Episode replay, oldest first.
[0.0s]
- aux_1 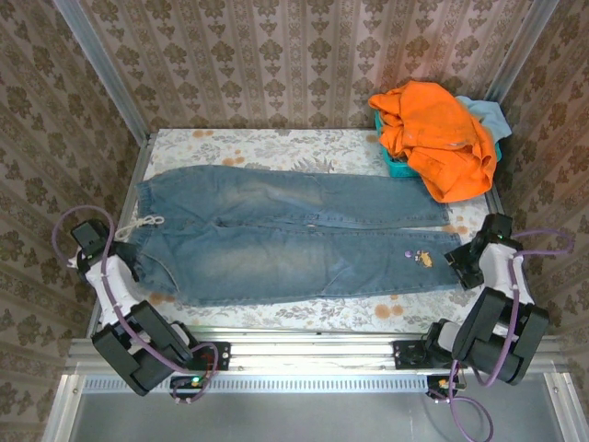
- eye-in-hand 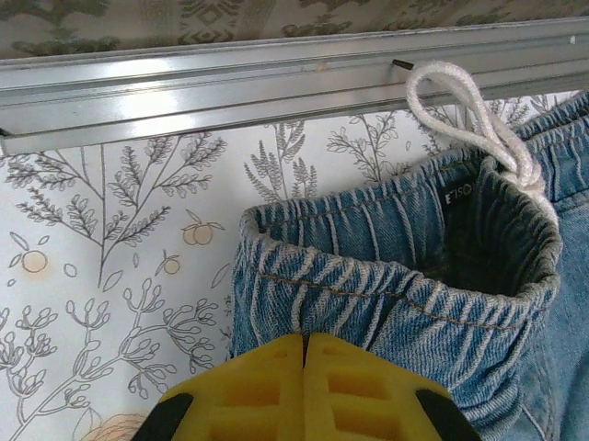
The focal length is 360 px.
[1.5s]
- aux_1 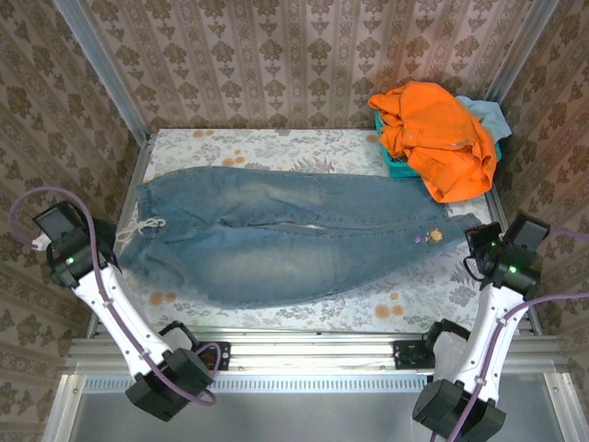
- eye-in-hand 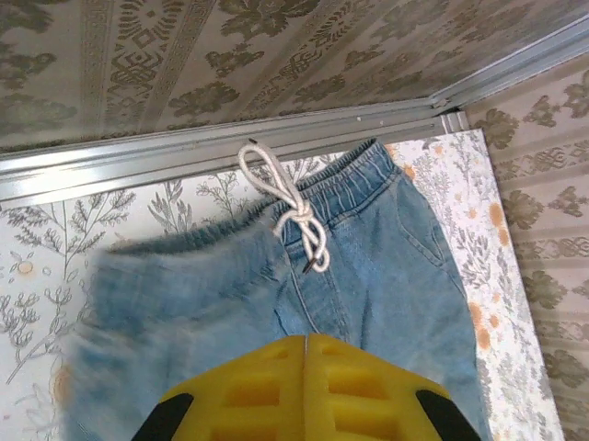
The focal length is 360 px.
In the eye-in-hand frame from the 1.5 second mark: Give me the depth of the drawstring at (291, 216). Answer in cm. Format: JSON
{"answer_cm": 35.2}

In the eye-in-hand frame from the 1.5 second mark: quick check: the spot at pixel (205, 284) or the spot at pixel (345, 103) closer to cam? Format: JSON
{"answer": "spot at pixel (205, 284)"}

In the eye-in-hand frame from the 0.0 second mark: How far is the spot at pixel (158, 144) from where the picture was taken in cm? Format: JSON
{"answer_cm": 16.3}

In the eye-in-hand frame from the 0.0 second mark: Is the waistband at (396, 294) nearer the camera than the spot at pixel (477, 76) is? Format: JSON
{"answer": true}

